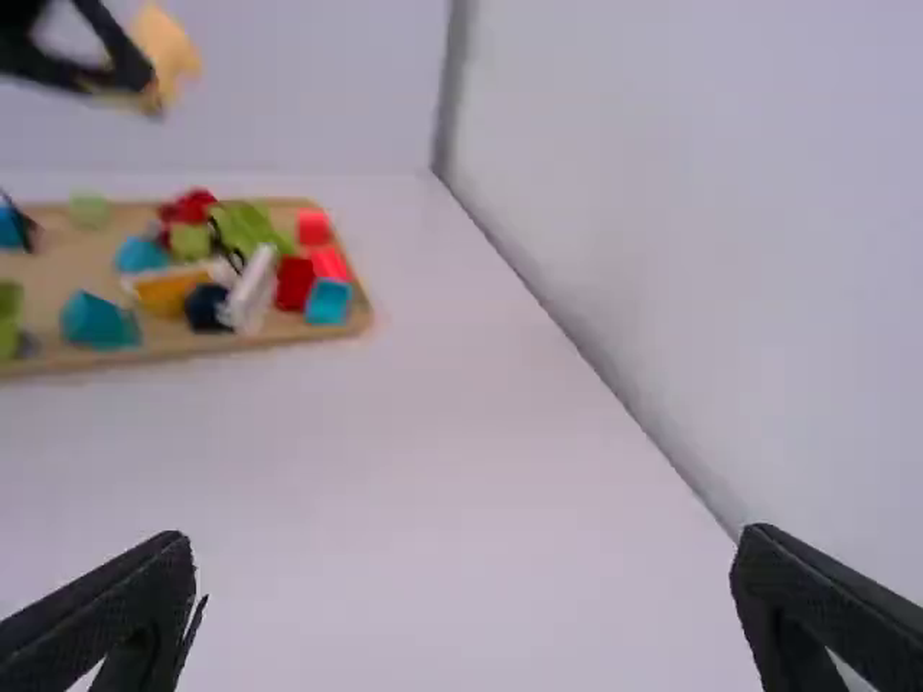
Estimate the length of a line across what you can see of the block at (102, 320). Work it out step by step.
Real size: about 3.8 cm
Endpoints: (93, 348), (109, 303)
Size in pixels = sqrt((109 - 93)^2 + (348 - 303)^2) = 48 px
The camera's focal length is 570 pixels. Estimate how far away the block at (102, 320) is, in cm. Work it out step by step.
Depth = focal length * real size / size in pixels = 570 * 3.8 / 48 = 45.1 cm
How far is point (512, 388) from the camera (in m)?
0.50
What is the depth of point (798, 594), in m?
0.08
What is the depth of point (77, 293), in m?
0.45
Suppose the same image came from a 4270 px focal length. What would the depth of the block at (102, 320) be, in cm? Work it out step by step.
Depth = focal length * real size / size in pixels = 4270 * 3.8 / 48 = 338.0 cm
